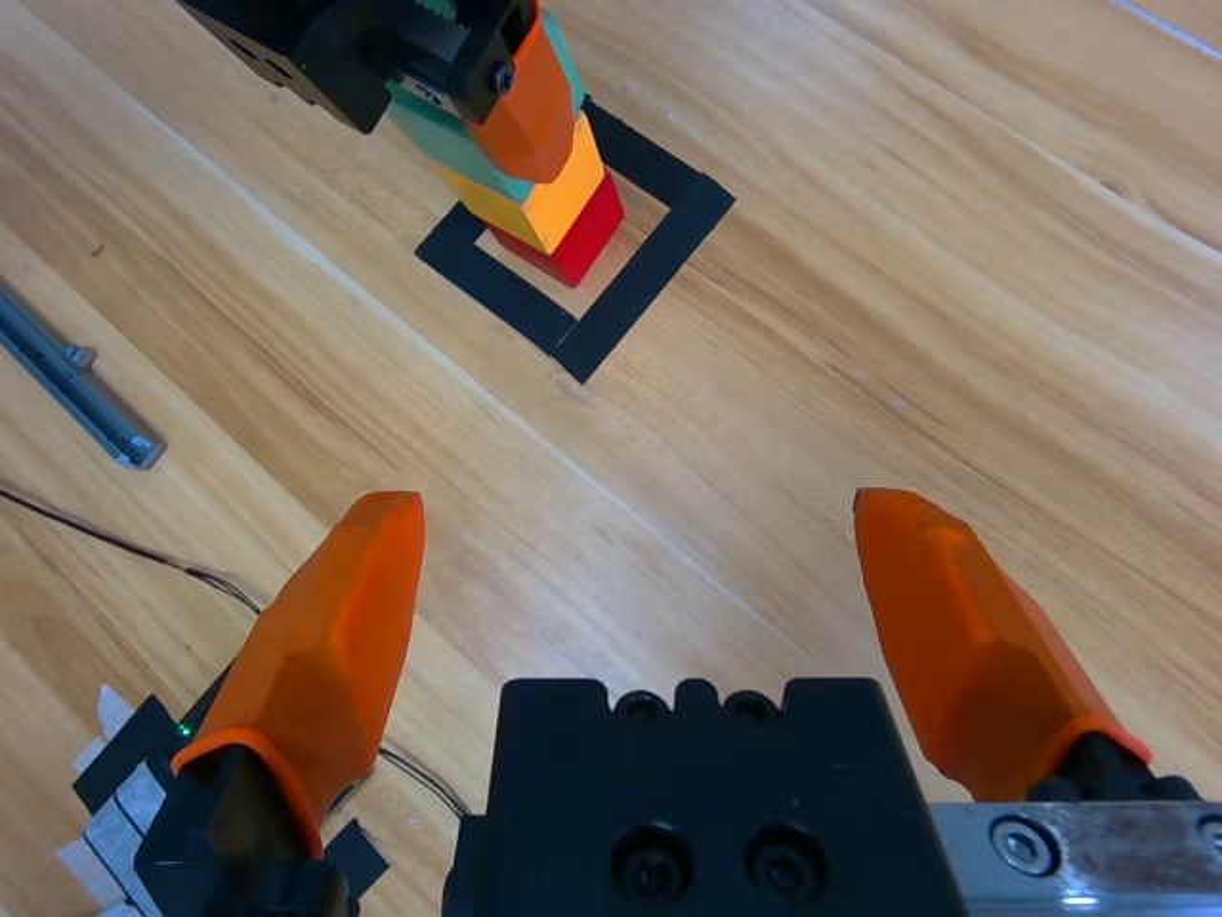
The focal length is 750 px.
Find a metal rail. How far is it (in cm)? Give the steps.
Pixel: (77, 392)
Edge pixels: (52, 397), (93, 356)
Size in pixels = √((93 − 52)² + (397 − 356)²) = 58 px
Actual size ≈ 2.6 cm
Distance from the camera = focal length × actual size / size in pixels = 750 × 2.6 / 58 = 33.6 cm
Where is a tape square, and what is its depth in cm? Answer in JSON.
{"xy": [640, 287], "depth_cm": 31.9}
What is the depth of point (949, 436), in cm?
29.1
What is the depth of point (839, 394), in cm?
30.0
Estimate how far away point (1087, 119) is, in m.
0.30
